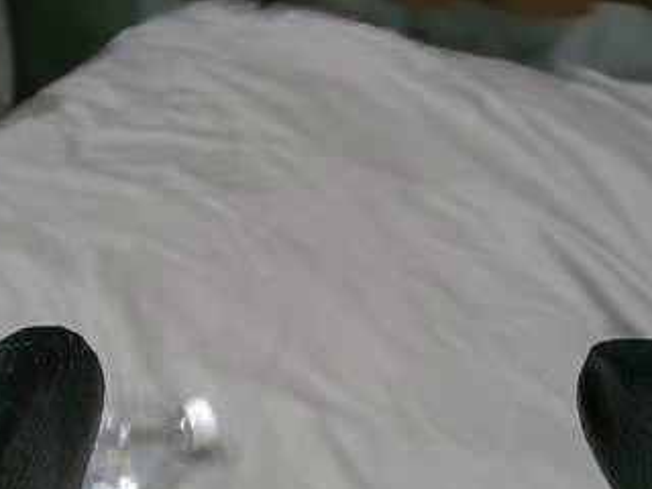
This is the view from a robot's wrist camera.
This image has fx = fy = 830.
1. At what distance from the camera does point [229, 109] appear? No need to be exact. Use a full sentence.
Looking through the camera, point [229, 109] is about 87 cm away.
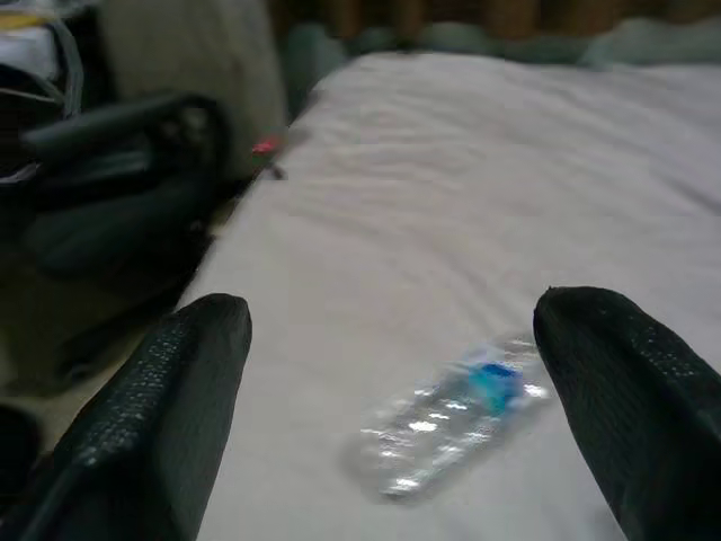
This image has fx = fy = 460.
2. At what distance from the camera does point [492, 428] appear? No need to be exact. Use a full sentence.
Looking through the camera, point [492, 428] is about 36 cm away.
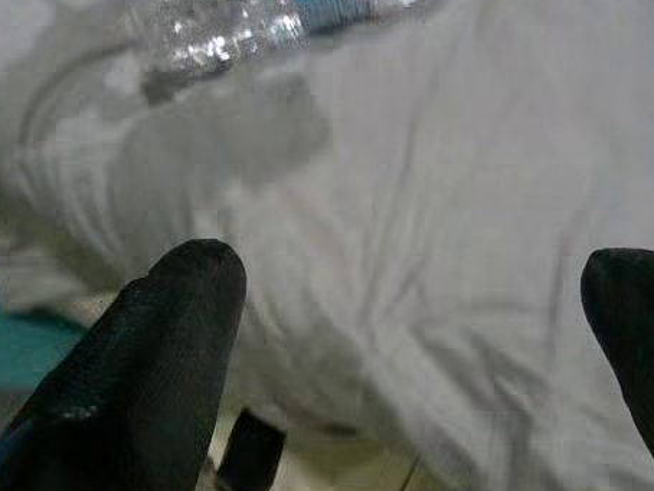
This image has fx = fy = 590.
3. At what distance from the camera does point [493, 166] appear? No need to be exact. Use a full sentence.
Looking through the camera, point [493, 166] is about 27 cm away.
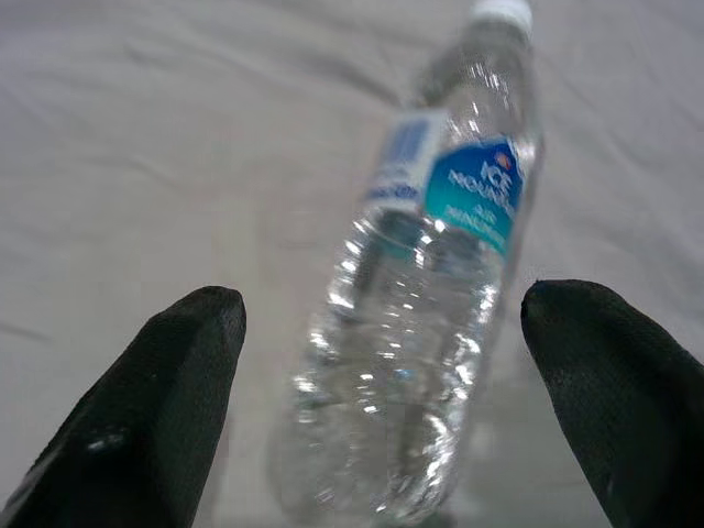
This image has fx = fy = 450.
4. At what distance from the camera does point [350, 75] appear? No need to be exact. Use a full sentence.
Looking through the camera, point [350, 75] is about 20 cm away.
